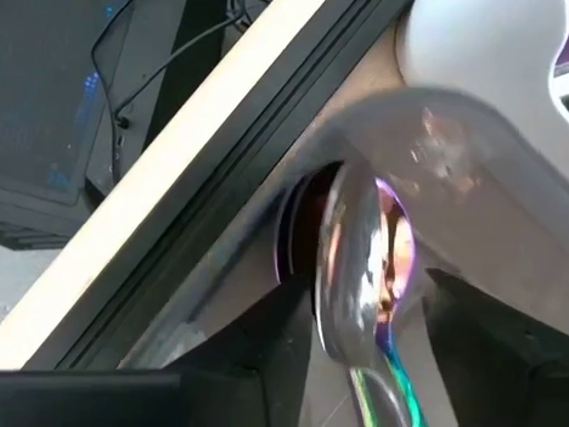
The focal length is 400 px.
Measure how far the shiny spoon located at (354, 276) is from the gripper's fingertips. My estimate: 0.004 m.
